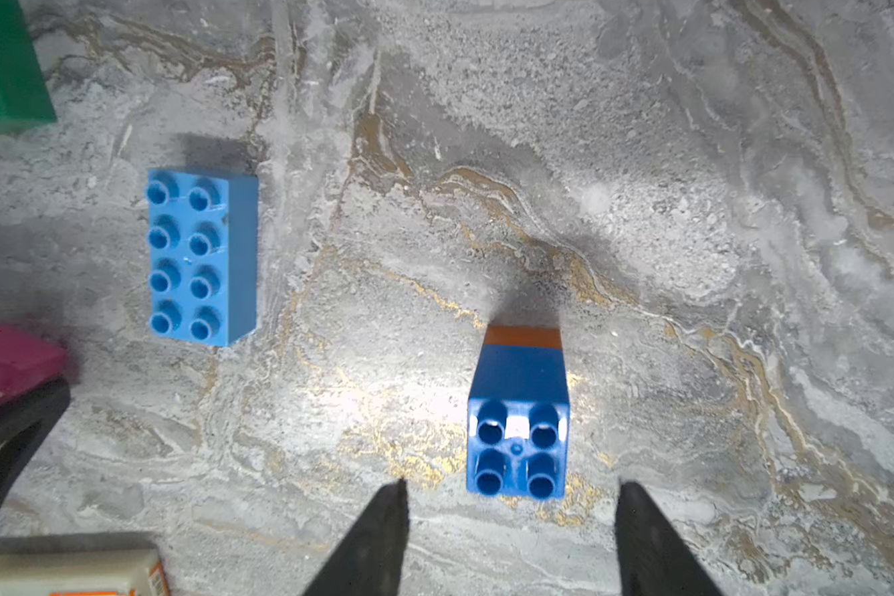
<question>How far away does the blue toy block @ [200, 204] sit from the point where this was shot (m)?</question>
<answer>0.170 m.</answer>
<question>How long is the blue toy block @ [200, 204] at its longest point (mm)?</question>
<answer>63 mm.</answer>
